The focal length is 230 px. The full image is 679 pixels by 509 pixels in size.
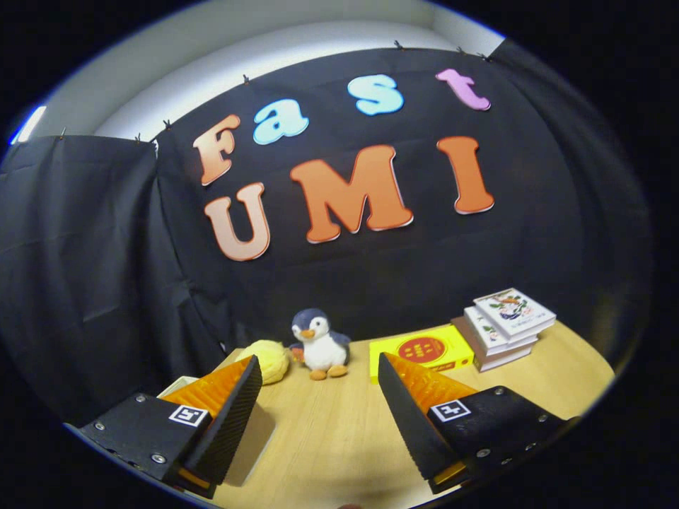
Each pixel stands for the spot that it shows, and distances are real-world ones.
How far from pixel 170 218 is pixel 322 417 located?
1109 millimetres

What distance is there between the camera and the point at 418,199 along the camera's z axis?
688 millimetres

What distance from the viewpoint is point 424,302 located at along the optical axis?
747 millimetres

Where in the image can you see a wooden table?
[337, 438]

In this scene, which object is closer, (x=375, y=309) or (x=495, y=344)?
(x=495, y=344)

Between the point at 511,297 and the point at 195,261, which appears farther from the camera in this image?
the point at 195,261

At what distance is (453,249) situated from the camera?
69.3 centimetres

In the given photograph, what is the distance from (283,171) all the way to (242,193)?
0.190 metres

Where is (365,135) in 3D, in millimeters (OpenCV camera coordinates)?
(96, -456, 679)

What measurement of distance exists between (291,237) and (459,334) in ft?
2.140

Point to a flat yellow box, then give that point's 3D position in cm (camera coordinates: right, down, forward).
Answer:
[422,348], at (22.4, 27.8, 53.5)

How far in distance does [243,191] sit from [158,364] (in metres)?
0.979

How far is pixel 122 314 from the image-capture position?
1.890 ft

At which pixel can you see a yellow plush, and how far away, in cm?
(270, 360), 53.8 cm

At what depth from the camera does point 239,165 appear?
2.588 ft

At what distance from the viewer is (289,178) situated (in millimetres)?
760

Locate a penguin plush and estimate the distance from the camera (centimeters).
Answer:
(320, 344), 55.7 centimeters

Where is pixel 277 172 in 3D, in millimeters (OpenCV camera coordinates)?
(-215, -342, 764)

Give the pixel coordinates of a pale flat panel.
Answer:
[254,440]

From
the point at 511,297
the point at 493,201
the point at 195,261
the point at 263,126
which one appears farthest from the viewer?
the point at 195,261

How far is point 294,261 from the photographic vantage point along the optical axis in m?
0.824

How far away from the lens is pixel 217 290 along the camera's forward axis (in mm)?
949
